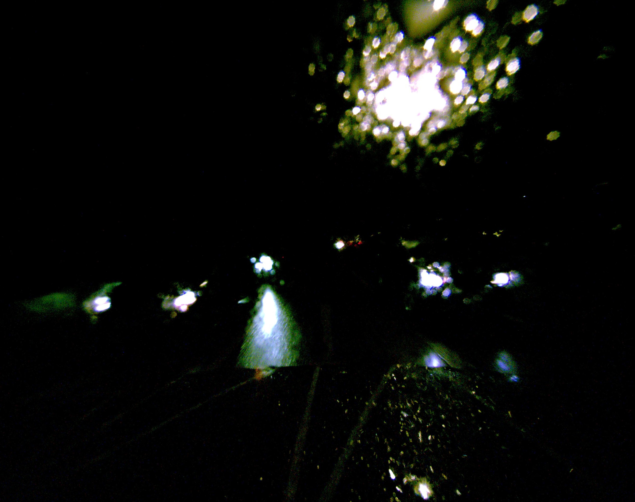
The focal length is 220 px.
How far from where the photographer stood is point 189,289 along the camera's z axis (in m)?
3.76

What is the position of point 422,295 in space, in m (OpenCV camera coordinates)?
(2.16, 0.88, 4.66)

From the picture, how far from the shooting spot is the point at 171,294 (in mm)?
3754

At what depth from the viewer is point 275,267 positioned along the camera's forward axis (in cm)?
1169

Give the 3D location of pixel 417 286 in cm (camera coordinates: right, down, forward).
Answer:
(208, 70, 471)

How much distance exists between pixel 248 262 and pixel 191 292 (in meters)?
2.89

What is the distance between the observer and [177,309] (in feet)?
12.2

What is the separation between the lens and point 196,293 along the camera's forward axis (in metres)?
3.88

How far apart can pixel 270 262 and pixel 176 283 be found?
271 inches

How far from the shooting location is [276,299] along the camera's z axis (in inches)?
292

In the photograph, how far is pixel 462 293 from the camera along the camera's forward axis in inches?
173

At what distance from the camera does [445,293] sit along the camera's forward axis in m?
4.47

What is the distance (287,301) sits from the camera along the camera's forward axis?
7.04m

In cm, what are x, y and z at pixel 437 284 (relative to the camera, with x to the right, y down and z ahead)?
(240, 62, 452)
